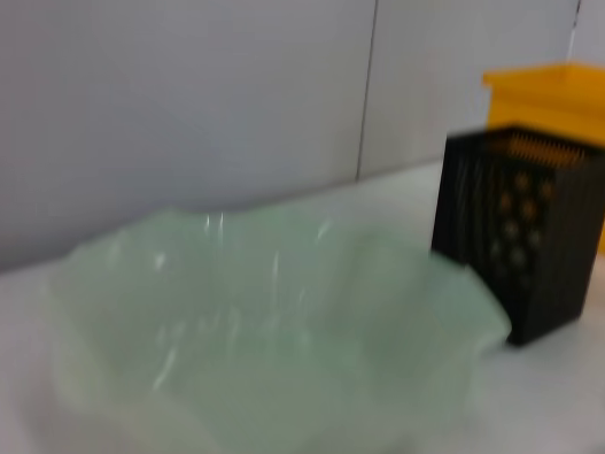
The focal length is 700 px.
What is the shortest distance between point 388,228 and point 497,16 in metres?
0.330

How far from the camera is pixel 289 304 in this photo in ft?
1.382

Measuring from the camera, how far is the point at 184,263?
0.405 metres

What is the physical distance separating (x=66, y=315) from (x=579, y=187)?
0.279 metres

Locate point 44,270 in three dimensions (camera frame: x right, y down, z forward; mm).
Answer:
(-174, 29, 467)

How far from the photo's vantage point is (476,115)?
0.809 m

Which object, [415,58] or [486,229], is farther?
[415,58]

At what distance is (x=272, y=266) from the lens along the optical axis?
426mm

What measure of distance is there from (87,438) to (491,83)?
420 millimetres

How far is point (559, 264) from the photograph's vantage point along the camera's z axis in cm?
40.9

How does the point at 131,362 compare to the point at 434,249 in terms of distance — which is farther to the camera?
the point at 434,249

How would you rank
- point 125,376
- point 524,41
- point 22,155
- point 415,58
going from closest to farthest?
point 125,376 → point 22,155 → point 415,58 → point 524,41

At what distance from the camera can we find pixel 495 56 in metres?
0.797

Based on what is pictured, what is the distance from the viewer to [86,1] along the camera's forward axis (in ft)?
1.468

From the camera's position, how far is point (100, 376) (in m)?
0.334

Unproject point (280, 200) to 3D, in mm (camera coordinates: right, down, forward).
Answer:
(-20, -24, 632)

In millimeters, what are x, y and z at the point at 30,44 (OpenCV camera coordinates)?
(-170, -114, 432)

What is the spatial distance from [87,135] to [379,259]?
0.221 meters

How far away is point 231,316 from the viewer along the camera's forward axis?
40.6cm

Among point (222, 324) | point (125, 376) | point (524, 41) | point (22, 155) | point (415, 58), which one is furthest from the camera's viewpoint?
point (524, 41)

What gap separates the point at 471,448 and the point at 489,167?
0.512 feet

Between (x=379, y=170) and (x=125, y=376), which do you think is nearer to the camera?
(x=125, y=376)

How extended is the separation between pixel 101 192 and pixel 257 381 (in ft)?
0.705
